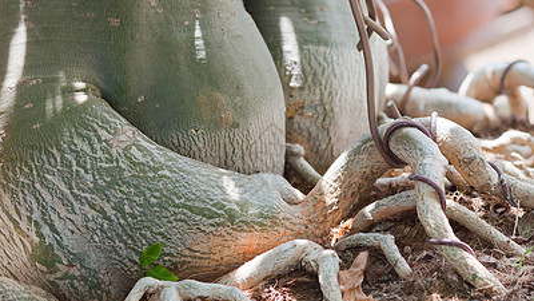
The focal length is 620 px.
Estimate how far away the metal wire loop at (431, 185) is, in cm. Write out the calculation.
Endpoints: (410, 174), (446, 208)
True span ≈ 19.6 cm
Apparent span = √((446 - 410)² + (208 - 174)²) = 50 px
Distance = focal length × true span / apparent span = 620 × 19.6 / 50 = 243.0 cm
